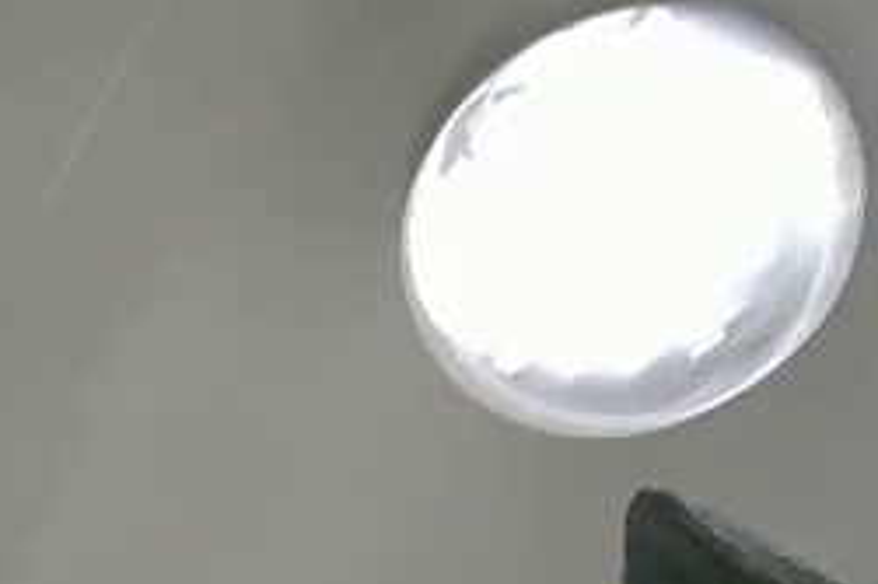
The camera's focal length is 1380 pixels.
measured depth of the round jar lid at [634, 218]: 27.9 cm
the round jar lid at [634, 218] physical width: 9.6 cm
